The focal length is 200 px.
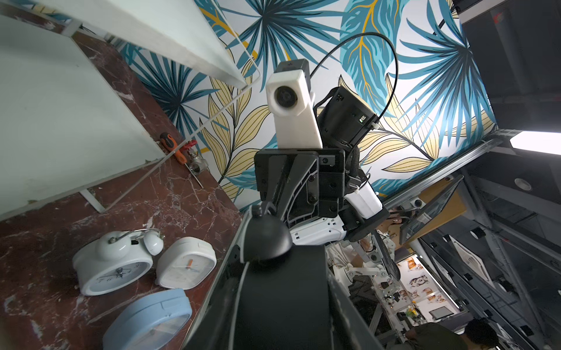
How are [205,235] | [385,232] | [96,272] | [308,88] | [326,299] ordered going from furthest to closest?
[385,232] → [205,235] → [96,272] → [308,88] → [326,299]

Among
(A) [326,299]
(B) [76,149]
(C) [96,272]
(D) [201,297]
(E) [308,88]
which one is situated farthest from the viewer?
(D) [201,297]

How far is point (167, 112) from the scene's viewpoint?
0.740 m

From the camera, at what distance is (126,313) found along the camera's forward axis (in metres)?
0.248

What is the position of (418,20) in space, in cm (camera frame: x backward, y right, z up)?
(-60.8, 43.0, 44.7)

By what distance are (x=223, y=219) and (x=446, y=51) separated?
0.885 meters

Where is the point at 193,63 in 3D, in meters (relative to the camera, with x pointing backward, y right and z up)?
(-0.136, -0.060, 0.072)

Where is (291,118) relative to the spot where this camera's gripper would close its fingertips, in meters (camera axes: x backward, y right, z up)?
(-0.096, 0.011, 0.102)

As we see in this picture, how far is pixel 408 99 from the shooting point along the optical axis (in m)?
0.673

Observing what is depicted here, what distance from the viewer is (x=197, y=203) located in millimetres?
583

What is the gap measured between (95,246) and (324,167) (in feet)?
0.991

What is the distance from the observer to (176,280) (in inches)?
14.96

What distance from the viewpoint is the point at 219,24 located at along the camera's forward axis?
25.68 inches

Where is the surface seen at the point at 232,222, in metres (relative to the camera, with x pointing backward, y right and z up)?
(-0.692, -0.168, -0.160)

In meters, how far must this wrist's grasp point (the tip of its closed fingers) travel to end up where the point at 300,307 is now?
0.019

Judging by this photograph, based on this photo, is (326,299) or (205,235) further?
(205,235)

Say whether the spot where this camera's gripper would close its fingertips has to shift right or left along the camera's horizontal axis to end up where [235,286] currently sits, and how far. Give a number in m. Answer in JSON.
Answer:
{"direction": "left", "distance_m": 0.020}

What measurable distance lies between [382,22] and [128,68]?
0.833 m

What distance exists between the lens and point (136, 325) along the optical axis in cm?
24.0

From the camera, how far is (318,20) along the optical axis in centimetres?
62.6

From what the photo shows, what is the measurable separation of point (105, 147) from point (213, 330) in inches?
10.55

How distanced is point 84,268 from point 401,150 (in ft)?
2.849

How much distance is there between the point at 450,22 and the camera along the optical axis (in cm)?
60.5

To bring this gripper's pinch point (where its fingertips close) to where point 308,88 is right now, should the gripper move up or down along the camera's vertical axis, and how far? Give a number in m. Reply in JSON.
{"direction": "up", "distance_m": 0.121}

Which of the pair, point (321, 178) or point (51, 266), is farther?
point (51, 266)

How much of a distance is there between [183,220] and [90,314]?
0.806ft

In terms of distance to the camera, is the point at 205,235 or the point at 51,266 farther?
the point at 205,235
